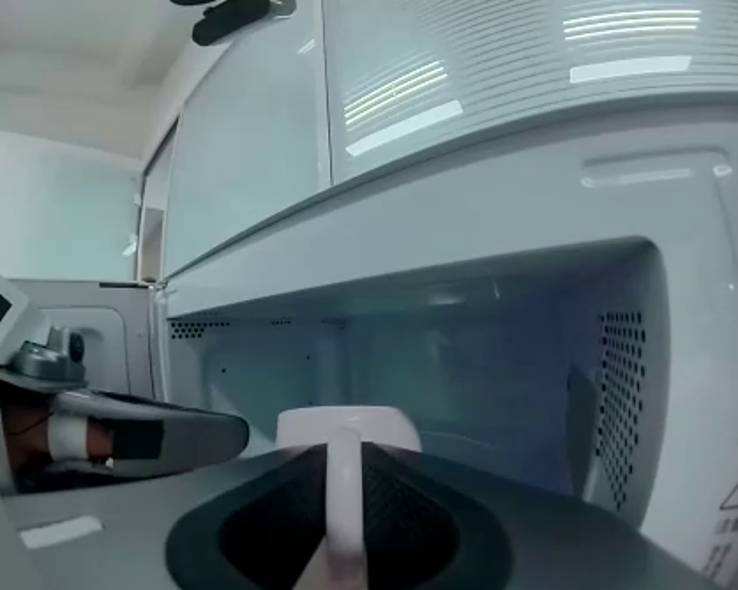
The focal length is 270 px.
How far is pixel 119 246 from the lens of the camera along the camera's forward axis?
1.870 m

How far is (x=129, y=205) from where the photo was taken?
1.961m

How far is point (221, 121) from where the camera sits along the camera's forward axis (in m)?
1.039

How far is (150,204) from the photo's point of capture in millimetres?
2133

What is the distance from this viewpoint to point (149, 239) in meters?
2.111

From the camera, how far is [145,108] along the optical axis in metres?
2.001

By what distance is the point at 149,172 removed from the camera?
2.022 m

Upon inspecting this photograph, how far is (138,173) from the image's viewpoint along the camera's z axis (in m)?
2.029

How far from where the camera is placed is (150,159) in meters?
1.904
